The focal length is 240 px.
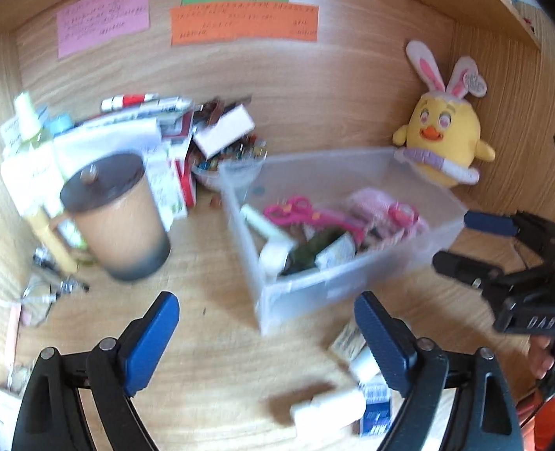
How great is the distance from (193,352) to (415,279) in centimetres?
24.7

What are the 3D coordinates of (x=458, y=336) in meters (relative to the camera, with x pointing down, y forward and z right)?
(0.119, 0.184, 0.199)

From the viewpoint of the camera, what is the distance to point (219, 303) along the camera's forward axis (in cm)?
21.7

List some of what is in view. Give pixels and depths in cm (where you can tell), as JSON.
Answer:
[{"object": "clear plastic bin", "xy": [349, 286]}, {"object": "brown lidded canister", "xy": [118, 215], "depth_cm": 16.6}]

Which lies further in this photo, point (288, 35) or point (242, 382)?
point (288, 35)

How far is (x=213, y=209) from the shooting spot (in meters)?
0.32

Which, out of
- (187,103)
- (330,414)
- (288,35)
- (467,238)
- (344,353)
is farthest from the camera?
(467,238)

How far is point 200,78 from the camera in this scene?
0.930ft

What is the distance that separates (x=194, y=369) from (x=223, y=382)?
28 millimetres

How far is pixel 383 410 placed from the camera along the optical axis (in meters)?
0.13

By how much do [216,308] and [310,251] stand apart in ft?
0.34

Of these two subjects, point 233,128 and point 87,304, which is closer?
point 87,304

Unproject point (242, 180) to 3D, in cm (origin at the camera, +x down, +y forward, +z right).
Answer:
(-5.3, 27.8, -4.1)

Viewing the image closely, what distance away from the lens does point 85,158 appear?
0.18 metres

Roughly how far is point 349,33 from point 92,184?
1.336ft

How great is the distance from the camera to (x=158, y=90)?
274mm

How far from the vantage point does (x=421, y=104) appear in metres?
0.35

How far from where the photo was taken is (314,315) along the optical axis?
21.2 centimetres
